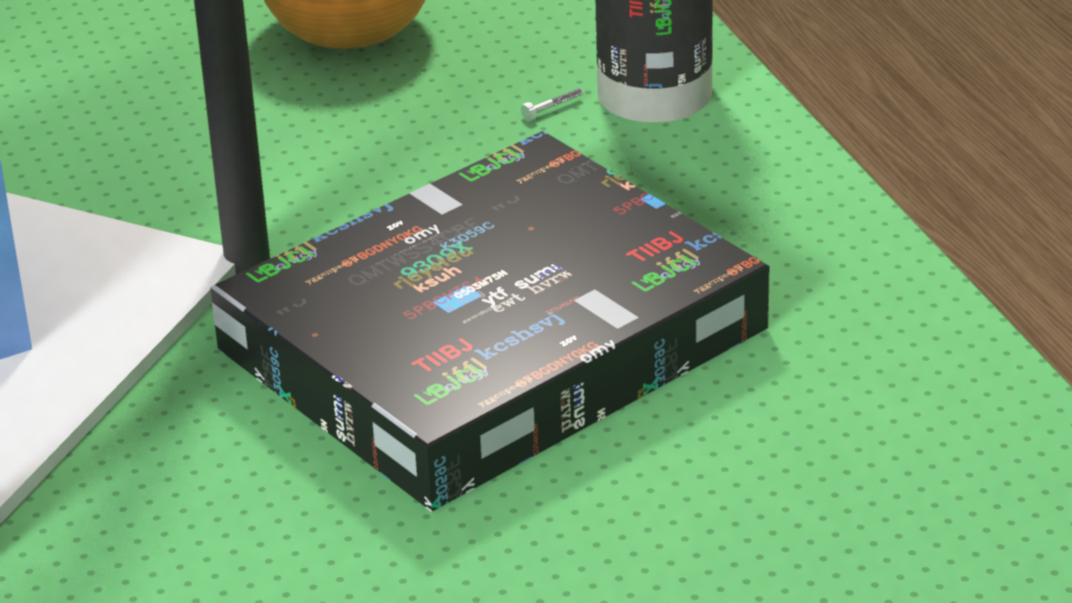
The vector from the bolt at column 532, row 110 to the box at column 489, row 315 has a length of 168 mm.
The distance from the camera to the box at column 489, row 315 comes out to 931 mm.
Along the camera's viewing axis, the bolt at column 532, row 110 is 1079 mm out.
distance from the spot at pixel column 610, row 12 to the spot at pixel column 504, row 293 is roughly 165 mm
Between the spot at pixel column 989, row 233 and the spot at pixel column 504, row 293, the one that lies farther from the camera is the spot at pixel column 989, row 233.
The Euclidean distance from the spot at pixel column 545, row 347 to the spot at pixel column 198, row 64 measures 276 mm.
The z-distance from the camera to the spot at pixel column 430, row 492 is 886 mm.
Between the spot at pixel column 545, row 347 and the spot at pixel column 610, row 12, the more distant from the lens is the spot at pixel column 610, row 12.
